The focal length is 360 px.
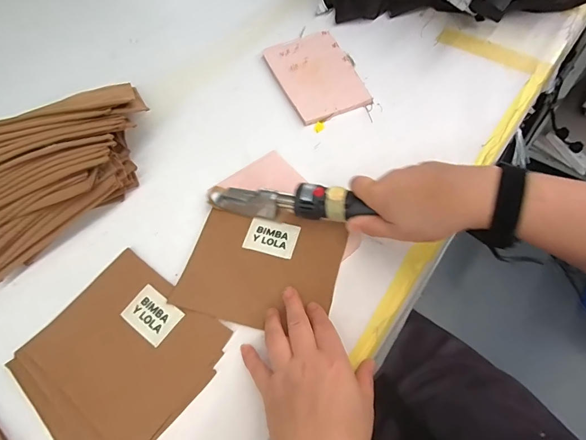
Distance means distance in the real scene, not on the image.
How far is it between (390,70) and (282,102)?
0.172 meters

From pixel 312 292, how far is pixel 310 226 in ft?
0.250

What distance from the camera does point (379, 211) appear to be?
13.17 inches

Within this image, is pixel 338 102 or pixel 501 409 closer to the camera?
pixel 501 409

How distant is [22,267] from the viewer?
1.451ft

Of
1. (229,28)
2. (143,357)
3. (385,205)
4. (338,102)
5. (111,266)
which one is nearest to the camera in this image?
(385,205)

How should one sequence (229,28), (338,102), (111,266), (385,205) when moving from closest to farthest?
(385,205)
(111,266)
(338,102)
(229,28)

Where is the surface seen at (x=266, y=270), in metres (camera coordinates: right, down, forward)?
(-0.028, 0.056, 0.397)

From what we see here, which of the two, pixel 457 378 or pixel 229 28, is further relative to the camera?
pixel 229 28

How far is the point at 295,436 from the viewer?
0.846 feet

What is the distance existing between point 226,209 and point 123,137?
0.697 ft

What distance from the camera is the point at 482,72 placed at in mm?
508

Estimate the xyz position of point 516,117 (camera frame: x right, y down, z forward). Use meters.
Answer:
(0.312, -0.143, 0.476)

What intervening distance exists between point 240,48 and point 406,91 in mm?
290

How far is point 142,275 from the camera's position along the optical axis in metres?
0.415

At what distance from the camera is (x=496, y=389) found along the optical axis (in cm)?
43.3

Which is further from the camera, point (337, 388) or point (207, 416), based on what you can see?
point (207, 416)

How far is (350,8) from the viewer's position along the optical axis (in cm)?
60.0

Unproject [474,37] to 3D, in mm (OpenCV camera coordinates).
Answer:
(291, -291, 551)

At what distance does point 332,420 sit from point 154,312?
0.736 ft

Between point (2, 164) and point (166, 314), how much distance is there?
0.741 ft

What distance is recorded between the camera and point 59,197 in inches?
16.46

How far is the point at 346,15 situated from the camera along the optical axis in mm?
606
